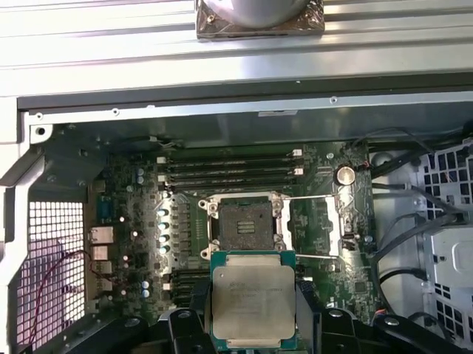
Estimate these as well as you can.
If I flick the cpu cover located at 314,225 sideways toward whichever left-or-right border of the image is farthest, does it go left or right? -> left
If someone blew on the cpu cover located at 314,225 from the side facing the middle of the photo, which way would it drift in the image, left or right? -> right
